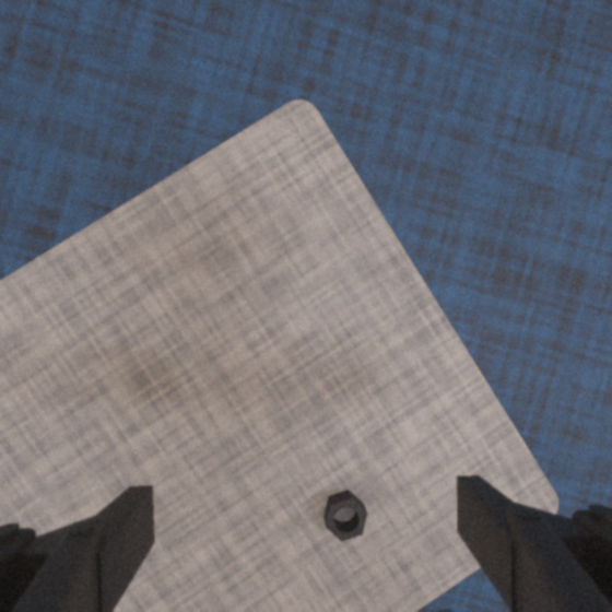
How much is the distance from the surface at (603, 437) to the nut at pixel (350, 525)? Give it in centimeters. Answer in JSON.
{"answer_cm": 14.5}
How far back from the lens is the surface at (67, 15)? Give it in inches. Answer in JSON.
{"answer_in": 7.9}
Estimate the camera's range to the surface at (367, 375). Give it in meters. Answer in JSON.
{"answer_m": 0.211}
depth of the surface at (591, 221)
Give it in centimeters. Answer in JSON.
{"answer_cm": 21.7}
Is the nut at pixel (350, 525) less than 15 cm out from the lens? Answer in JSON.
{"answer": false}
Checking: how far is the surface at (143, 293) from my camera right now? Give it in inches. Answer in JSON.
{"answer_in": 8.0}
